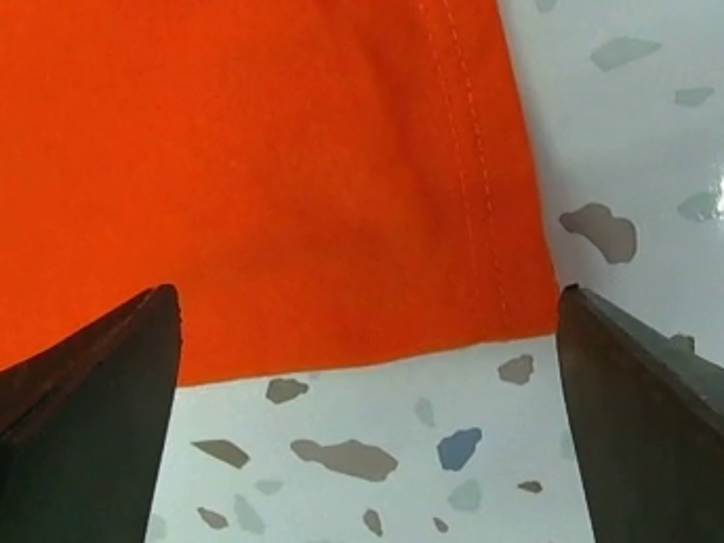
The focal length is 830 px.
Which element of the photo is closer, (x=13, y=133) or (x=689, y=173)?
(x=689, y=173)

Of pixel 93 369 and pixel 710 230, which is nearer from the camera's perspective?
pixel 93 369

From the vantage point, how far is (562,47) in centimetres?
19.0

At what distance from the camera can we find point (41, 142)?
238mm

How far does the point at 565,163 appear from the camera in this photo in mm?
198

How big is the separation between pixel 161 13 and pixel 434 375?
4.76 inches

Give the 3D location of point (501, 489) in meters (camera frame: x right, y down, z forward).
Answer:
(0.038, 0.059, 0.231)

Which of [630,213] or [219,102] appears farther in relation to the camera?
[219,102]

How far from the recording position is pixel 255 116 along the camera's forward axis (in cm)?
21.6

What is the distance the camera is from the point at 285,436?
246mm

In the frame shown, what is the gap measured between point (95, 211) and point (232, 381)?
63mm

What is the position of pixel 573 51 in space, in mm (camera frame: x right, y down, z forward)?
(49, -51, 189)

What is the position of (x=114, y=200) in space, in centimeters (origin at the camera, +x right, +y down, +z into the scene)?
(-7.1, -2.0, 23.7)

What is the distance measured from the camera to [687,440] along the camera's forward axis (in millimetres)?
88

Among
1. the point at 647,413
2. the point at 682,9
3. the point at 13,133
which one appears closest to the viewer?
the point at 647,413

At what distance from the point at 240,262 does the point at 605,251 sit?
97 millimetres

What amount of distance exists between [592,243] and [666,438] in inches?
4.44

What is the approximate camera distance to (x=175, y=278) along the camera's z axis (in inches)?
9.40

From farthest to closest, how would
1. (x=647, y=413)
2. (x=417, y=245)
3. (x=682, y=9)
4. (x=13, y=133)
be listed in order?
(x=13, y=133) > (x=417, y=245) > (x=682, y=9) > (x=647, y=413)

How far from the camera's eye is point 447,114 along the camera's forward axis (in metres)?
0.201

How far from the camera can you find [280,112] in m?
0.214

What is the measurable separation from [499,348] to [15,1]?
0.536ft

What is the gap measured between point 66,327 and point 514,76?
154 mm
